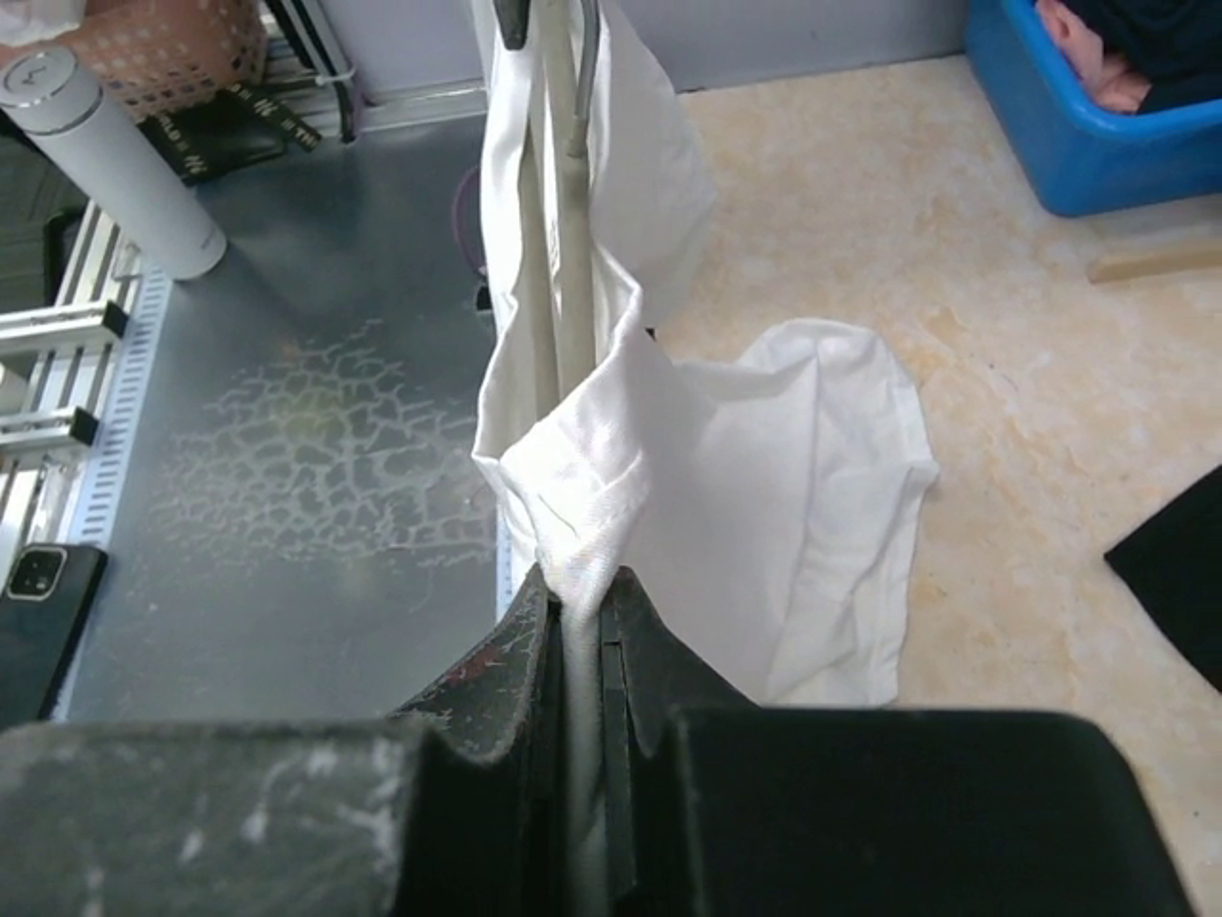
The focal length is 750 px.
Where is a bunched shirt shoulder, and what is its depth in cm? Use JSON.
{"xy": [764, 478], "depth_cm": 58.8}
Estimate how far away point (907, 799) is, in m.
0.03
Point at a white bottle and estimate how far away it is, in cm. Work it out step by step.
Location: (105, 163)
Edge pixels: (82, 192), (143, 134)
Size in pixels = √((143 − 82)² + (192 − 134)²) = 84 px
True size ≈ 7.3 cm
Distance from the camera = focal length × true size / size in pixels = 750 × 7.3 / 84 = 65.2 cm
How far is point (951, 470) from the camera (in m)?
0.57
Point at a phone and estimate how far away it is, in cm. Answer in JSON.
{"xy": [29, 593], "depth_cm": 60.6}
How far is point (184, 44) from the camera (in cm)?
76.4
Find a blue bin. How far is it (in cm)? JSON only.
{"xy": [1089, 115], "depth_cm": 54.0}
